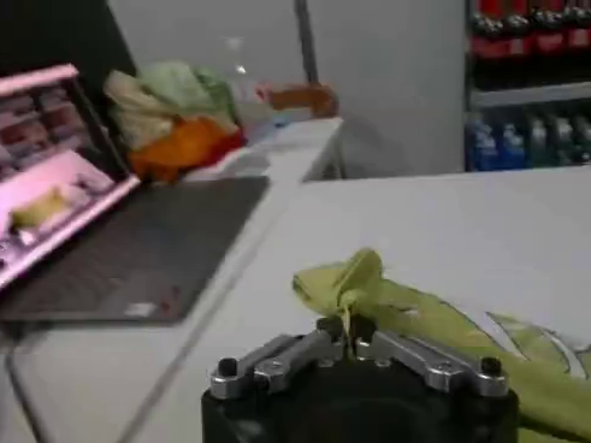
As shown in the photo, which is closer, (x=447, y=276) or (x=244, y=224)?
(x=447, y=276)

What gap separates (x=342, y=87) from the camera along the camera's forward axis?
1.85 m

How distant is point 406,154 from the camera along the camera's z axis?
1903 mm

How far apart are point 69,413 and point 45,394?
0.04 meters

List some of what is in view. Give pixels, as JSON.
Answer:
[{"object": "shirt", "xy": [352, 289]}]

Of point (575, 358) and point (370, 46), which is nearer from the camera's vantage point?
point (575, 358)

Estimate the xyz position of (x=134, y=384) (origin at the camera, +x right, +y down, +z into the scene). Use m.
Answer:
(-0.139, 0.141, 0.349)

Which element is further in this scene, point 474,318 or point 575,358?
point 474,318

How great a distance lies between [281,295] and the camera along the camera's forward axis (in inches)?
16.43

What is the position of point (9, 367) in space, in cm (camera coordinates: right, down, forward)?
(-28.1, 14.4, 40.6)

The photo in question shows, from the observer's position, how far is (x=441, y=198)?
1.738 feet

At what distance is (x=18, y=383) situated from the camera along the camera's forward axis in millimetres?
382

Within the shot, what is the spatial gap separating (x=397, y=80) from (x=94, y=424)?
5.712ft

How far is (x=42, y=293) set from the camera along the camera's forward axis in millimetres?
493

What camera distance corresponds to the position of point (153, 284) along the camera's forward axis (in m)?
0.46

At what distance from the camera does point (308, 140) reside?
882 millimetres

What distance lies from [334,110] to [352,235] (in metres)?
1.01

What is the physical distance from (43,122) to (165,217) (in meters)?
0.22
